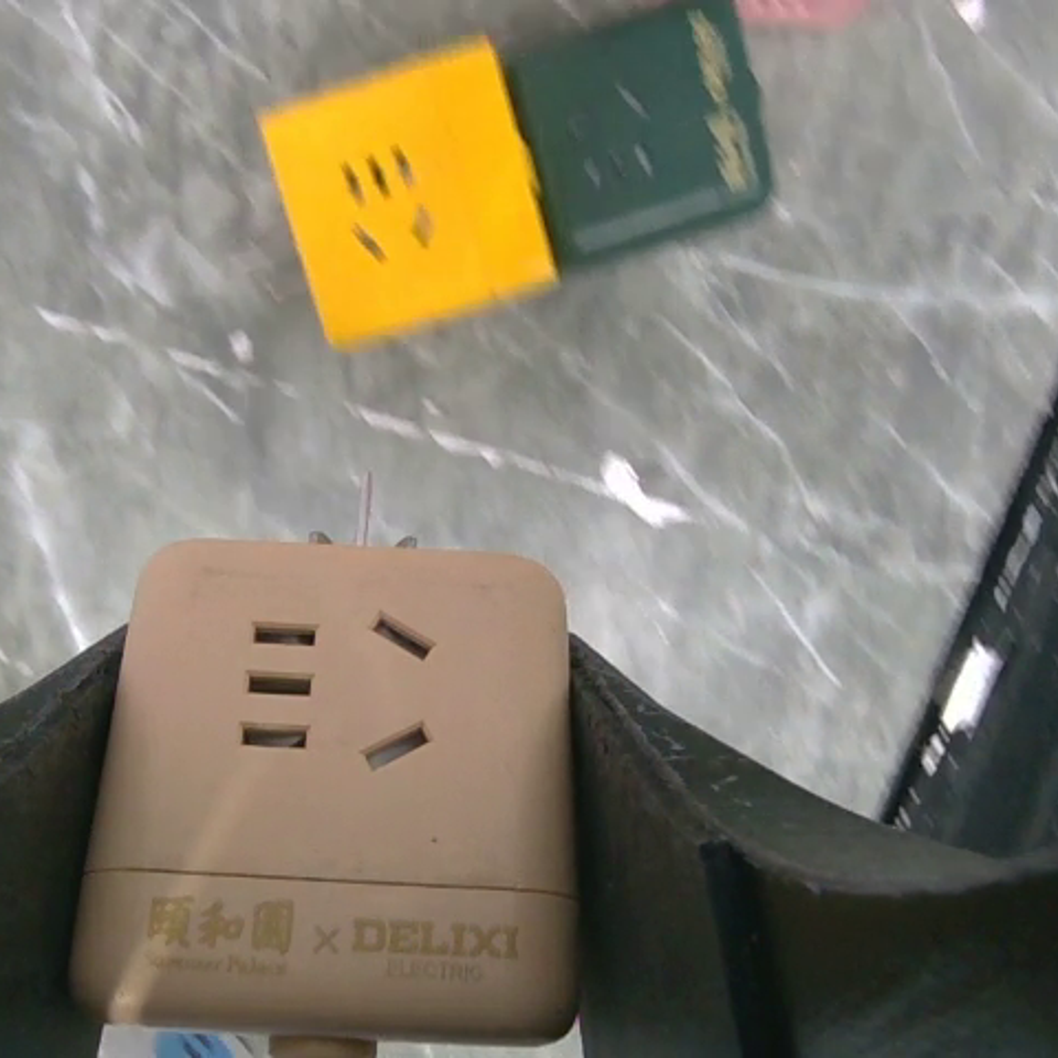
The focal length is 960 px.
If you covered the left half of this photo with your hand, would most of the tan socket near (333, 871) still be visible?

no

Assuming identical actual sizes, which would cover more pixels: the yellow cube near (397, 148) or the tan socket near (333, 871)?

the tan socket

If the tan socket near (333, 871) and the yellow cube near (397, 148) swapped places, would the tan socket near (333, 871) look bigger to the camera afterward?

no

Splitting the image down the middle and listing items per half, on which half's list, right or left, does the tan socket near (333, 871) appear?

left

